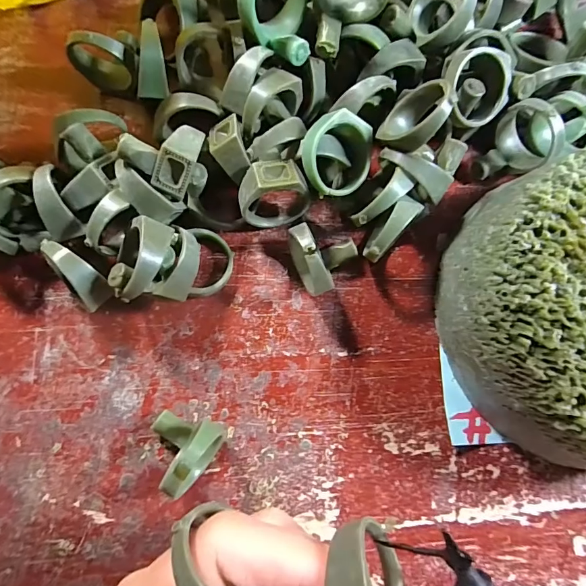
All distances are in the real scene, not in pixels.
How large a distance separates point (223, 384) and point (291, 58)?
0.399 ft

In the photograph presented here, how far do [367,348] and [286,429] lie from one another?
4.3 cm

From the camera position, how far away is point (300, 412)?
0.496 ft

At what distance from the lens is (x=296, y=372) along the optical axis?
15.4 centimetres

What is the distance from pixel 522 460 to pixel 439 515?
3.7cm

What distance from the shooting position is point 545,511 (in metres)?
0.146

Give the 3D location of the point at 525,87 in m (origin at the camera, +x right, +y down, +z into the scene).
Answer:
(0.086, -0.076, 0.148)

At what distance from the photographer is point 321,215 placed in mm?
164

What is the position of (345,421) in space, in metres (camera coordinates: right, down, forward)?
(0.020, 0.048, 0.151)

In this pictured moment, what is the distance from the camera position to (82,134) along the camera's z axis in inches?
5.40

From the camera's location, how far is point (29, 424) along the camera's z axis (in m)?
0.150

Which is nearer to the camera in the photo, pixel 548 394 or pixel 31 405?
pixel 548 394

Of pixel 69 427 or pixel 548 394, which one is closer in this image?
pixel 548 394

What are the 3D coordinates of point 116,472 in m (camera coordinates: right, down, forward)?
(-0.065, 0.066, 0.147)

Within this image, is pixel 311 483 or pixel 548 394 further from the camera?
pixel 311 483

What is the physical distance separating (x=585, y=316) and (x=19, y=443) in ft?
0.633

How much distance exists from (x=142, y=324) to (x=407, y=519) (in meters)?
0.123

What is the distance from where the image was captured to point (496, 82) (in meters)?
0.152

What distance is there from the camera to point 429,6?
6.26 inches

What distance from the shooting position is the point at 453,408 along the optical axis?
0.152 metres

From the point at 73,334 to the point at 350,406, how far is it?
11.0 cm
